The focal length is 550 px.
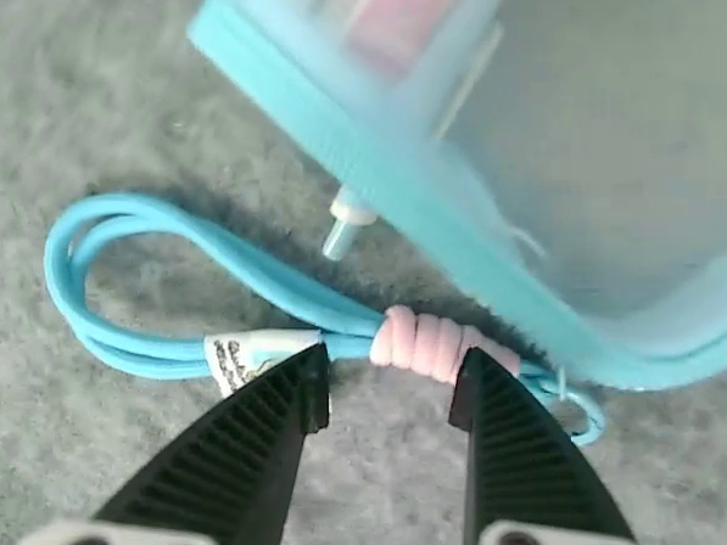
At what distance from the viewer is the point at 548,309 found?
0.417 feet

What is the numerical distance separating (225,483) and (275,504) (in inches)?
0.47

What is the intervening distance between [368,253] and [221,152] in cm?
4.7

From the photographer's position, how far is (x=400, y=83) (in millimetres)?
128

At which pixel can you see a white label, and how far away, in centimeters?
(259, 348), 14.6 centimeters

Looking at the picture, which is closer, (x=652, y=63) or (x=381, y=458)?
(x=652, y=63)

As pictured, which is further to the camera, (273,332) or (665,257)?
(273,332)

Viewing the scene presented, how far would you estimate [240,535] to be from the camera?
8.0 cm

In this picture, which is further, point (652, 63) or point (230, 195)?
point (230, 195)

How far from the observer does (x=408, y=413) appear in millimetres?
150

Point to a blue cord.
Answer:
[113, 282]

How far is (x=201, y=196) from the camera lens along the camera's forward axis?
151 mm

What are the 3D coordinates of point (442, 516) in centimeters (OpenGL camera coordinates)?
(2.3, -7.0, -15.6)

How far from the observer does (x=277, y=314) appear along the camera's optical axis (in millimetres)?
154

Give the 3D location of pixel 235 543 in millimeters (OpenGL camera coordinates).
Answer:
(-18, -39, -79)

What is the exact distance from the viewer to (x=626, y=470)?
0.455ft

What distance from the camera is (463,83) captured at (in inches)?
4.90

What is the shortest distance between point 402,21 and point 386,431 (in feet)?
0.34

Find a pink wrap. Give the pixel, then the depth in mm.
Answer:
[428,343], 138 mm

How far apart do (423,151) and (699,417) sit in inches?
3.60
